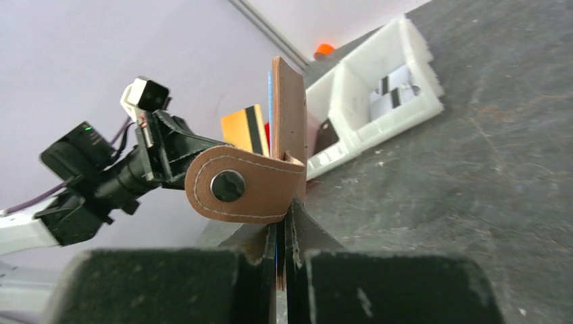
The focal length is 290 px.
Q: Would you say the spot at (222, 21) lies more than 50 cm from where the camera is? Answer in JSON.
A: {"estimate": true}
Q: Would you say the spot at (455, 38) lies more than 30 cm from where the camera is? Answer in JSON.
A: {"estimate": true}
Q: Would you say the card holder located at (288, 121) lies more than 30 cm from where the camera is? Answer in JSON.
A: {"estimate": false}
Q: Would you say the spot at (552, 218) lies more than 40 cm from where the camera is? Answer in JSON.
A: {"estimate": false}
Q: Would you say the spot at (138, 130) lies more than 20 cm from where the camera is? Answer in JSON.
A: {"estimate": true}
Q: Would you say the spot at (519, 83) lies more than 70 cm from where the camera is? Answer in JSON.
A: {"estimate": false}
